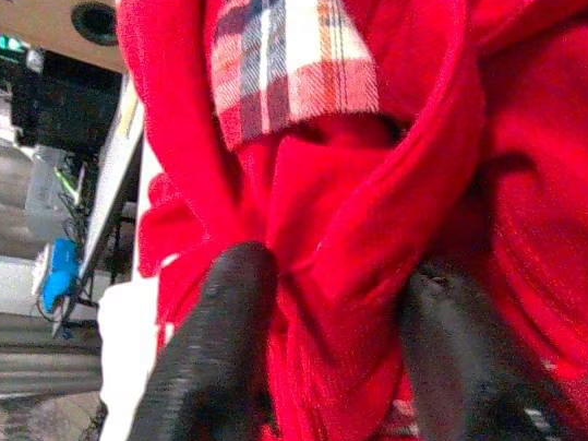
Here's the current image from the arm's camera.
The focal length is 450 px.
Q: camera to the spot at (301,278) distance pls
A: About 3.7 in.
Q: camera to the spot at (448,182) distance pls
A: About 3.3 in.
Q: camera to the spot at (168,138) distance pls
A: About 5.1 in.
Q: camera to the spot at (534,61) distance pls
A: About 3.3 in.
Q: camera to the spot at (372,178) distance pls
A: About 3.1 in.
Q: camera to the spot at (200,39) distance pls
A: About 4.9 in.
